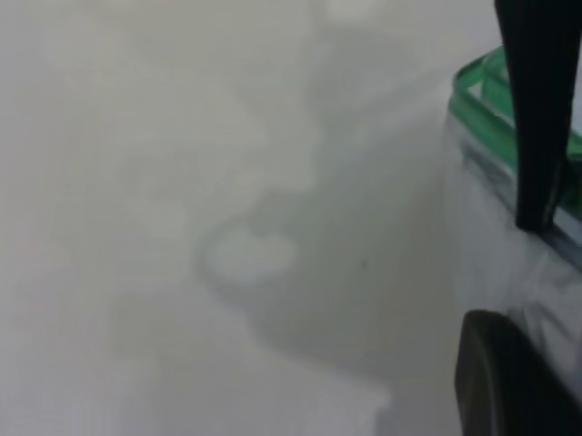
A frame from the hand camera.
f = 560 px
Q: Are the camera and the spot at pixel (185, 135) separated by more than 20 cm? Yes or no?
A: Yes.
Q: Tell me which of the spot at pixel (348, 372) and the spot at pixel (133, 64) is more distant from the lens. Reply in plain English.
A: It's the spot at pixel (133, 64).
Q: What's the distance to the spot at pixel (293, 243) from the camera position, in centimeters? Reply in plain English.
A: 29.7 cm.
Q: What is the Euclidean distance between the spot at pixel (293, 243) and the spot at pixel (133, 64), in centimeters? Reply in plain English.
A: I get 17.1 cm.
